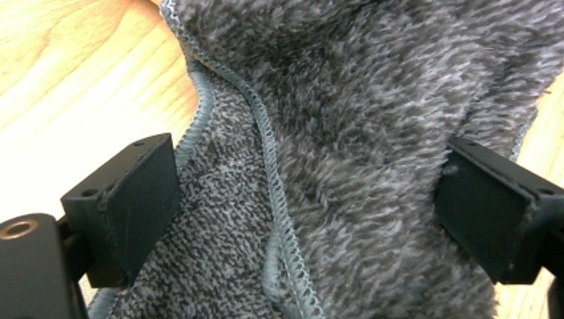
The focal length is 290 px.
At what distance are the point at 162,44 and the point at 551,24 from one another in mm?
133

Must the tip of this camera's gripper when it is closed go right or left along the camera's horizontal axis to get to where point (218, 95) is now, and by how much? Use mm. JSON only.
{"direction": "left", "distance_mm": 27}

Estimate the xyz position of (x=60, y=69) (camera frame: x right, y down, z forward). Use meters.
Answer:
(-0.090, -0.037, 0.116)

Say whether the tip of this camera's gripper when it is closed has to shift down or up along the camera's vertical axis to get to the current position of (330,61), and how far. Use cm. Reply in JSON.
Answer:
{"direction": "up", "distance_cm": 2.4}

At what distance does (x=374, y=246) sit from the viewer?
0.067 m

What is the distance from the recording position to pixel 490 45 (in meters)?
0.072

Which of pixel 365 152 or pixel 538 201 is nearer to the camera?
pixel 538 201

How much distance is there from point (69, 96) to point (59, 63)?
0.71 inches

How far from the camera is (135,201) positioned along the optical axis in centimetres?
6.6

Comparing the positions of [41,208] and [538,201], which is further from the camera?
[41,208]

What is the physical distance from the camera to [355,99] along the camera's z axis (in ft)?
0.275

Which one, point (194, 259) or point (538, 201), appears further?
point (194, 259)

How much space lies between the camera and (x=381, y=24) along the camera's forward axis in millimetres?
75

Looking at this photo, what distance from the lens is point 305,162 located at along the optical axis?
83 mm

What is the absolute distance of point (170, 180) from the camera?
8.0 cm

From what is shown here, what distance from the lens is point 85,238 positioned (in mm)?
58

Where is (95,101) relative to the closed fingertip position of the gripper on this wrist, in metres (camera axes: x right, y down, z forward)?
(-0.078, -0.018, 0.004)

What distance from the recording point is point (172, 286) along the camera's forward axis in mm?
77

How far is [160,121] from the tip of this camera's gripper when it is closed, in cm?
5.3

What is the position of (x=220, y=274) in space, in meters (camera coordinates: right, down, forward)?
(-0.017, 0.031, 0.079)

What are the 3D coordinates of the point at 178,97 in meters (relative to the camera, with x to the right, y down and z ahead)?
(-0.042, -0.025, 0.117)

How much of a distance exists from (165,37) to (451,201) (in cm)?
12.8

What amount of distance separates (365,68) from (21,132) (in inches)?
4.73

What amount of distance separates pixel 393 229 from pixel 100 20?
0.147m

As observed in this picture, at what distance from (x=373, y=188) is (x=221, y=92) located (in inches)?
2.39
